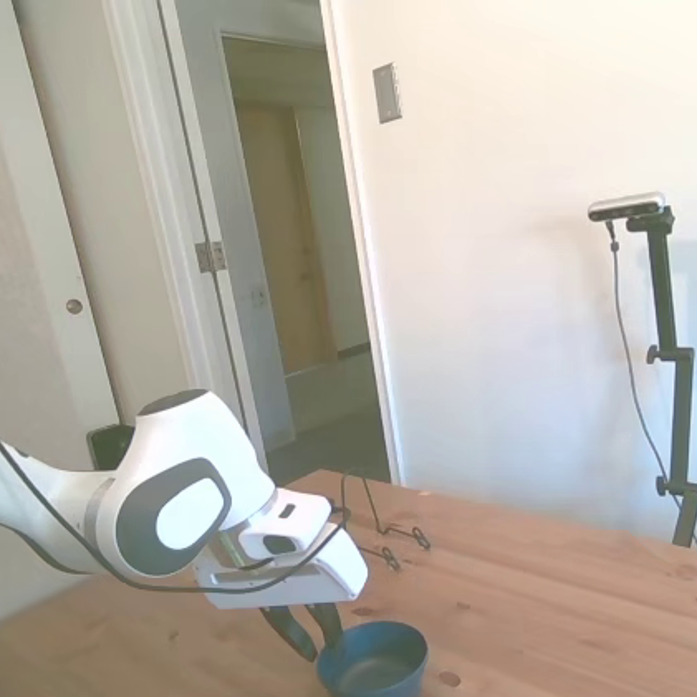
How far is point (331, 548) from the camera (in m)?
0.643
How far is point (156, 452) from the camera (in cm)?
57.4
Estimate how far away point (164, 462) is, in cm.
57.2
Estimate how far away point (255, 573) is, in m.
0.693
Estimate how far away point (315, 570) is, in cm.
65.9
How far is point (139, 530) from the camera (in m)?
0.533
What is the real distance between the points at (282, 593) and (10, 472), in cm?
28.2
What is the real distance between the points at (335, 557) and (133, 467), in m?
0.206
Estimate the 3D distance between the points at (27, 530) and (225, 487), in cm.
17.7
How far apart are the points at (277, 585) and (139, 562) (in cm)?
18.0
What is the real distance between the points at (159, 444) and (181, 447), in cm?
1.8
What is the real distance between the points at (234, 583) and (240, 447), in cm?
17.4
